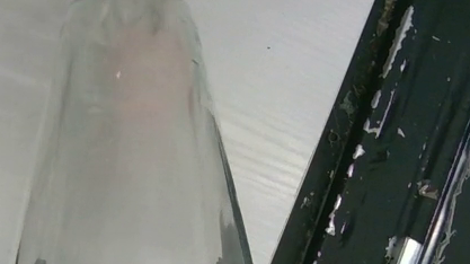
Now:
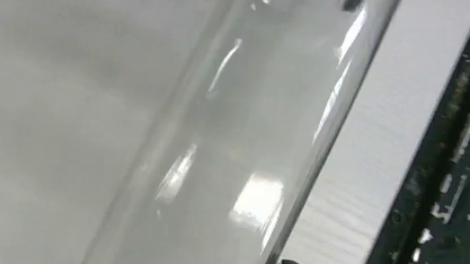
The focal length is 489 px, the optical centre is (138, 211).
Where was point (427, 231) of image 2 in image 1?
[360, 147]
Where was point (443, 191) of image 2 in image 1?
[374, 107]
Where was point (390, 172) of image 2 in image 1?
[323, 91]
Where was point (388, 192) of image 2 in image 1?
[322, 111]
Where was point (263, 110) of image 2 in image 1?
[197, 36]
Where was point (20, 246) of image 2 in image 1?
out of view
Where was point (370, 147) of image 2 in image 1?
[303, 68]
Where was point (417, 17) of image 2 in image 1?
out of view
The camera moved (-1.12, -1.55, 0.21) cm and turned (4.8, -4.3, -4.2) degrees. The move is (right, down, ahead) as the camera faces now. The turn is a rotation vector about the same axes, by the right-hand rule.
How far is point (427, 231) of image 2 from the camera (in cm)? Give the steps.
In image 1: (360, 147)
Lens distortion: small
Without the rotation = (360, 147) rotated by (-4.8, 4.3, 4.2) degrees = (407, 205)
Shift in y = 205 - 231 = -26 px
Pixels from centre = 205 - 211 = -6 px
Depth = (focal length * move down - pixels from centre * move ahead) / shift = (489 * (-1.55) - (-6) * 0.21) / (-26) = (-757.95 - (-1.26)) / (-26) = -756.69 / (-26) = 29.1 cm
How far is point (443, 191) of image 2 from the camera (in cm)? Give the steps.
In image 1: (374, 107)
Lens distortion: small
Without the rotation = (374, 107) rotated by (-4.8, 4.3, 4.2) degrees = (423, 165)
Shift in y = 165 - 191 = -26 px
Pixels from centre = 165 - 211 = -46 px
Depth = (focal length * move down - pixels from centre * move ahead) / shift = (489 * (-1.55) - (-46) * 0.21) / (-26) = (-757.95 - (-9.66)) / (-26) = -748.29 / (-26) = 28.8 cm
